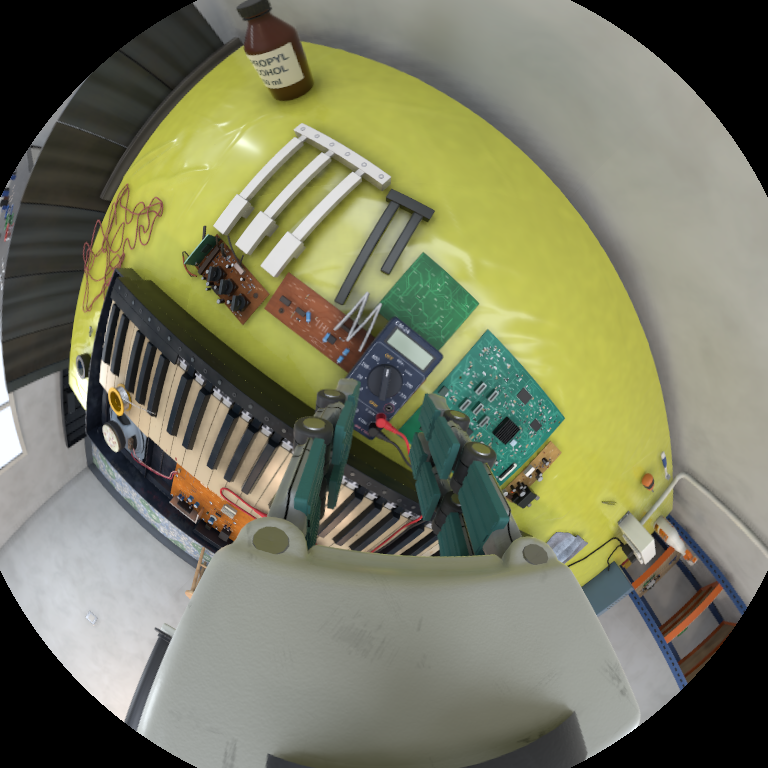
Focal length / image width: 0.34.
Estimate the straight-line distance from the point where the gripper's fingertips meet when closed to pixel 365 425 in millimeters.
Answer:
133

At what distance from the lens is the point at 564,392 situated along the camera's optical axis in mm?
298

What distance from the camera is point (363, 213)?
23.3 cm

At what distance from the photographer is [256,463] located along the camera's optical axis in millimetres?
242

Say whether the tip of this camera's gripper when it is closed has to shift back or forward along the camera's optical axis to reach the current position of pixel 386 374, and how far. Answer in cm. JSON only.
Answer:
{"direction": "forward", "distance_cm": 10.0}

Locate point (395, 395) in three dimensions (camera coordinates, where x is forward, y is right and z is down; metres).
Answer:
(0.266, 0.012, 0.012)

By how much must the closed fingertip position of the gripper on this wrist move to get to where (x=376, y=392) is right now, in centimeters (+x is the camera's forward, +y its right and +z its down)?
(11.5, -0.9, -2.1)

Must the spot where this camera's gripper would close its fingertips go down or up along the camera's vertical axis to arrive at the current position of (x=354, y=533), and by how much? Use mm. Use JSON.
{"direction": "down", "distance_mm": 150}

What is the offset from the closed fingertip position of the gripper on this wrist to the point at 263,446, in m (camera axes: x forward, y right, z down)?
(0.100, -0.129, 0.036)

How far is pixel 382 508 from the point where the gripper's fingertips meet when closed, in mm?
170

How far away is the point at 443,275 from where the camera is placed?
25.2 cm

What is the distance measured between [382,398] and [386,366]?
0.032 m

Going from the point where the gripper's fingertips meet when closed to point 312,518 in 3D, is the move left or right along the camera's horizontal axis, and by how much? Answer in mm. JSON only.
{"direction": "left", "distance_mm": 23}

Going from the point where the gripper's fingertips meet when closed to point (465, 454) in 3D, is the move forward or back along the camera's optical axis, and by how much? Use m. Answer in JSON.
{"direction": "back", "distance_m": 0.050}

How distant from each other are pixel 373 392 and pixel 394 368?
0.033 m

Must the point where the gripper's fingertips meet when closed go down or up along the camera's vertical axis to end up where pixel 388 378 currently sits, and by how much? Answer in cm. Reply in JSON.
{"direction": "up", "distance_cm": 3.5}

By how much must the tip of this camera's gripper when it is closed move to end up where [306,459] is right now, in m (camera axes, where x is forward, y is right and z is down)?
(-0.072, -0.025, -0.007)

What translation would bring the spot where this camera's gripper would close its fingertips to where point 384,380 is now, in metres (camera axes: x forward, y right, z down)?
(0.102, -0.001, -0.033)

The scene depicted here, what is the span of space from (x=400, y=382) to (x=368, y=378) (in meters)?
0.032

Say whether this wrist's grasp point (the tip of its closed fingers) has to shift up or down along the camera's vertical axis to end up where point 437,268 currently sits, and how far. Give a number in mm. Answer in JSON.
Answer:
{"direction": "up", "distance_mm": 152}
